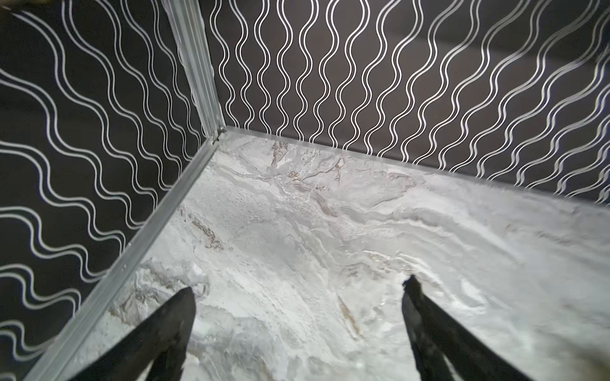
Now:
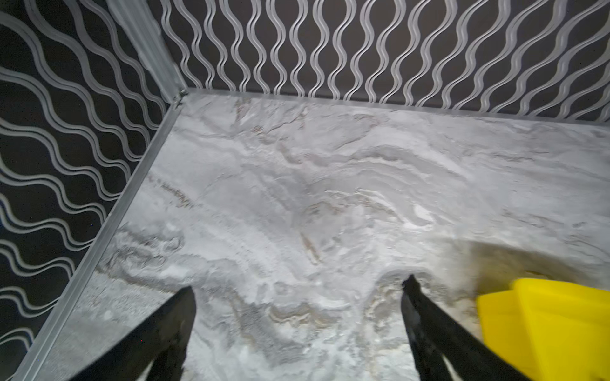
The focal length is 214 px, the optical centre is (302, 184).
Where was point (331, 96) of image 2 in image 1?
[364, 151]
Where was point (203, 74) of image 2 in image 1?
[244, 115]
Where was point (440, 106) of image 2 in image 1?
[474, 174]
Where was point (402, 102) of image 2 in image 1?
[436, 166]
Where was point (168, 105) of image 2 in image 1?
[204, 138]
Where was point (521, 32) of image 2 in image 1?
[561, 118]
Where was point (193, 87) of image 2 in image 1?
[232, 125]
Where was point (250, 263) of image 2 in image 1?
[281, 327]
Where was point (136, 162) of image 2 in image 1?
[166, 191]
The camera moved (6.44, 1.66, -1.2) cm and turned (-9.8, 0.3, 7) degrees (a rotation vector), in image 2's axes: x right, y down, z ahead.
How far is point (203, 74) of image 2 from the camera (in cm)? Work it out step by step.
Same point in image 1: (244, 115)
Lens distortion: small, but non-square pixels can throw off triangulation
Estimated depth ≈ 48.9 cm
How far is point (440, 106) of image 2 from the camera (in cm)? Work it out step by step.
Same point in image 1: (474, 174)
Lens distortion: small
With the camera's turn undone = (474, 174) rotated by (9.8, -0.3, -7) degrees = (473, 115)
Shift in x = 473 - 440 = 33 px
Pixels from centre = 473 - 302 = 171 px
Depth = (focal length · move right - pixels from centre · move ahead) / shift = (214 · 6.44 - 171 · (-1.2)) / 33 = (1378.16 - (-205.2)) / 33 = 1583.36 / 33 = 48.0 cm
